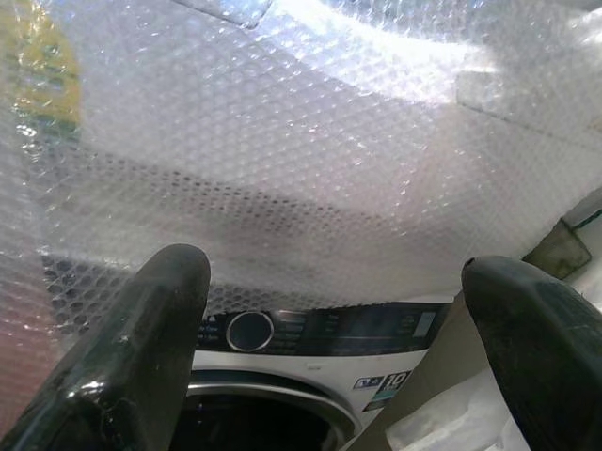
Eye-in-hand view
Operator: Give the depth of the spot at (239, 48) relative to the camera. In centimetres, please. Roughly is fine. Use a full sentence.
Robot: The spot at (239, 48) has a depth from the camera of 22 centimetres.
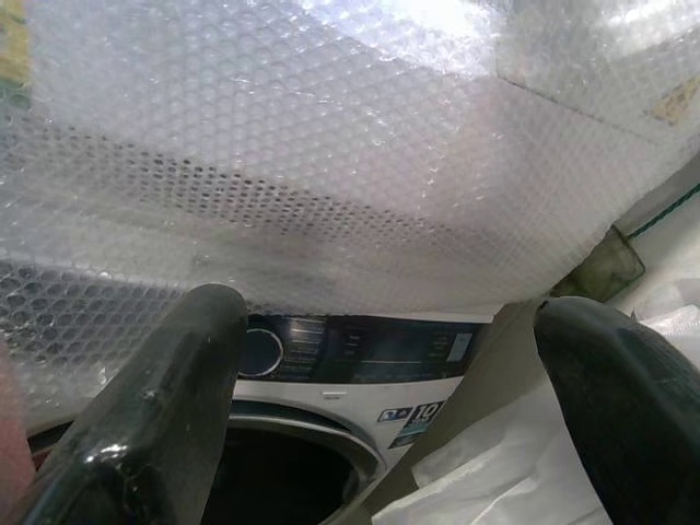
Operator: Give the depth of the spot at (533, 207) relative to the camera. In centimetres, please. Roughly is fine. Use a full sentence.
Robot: The spot at (533, 207) has a depth from the camera of 35 centimetres.
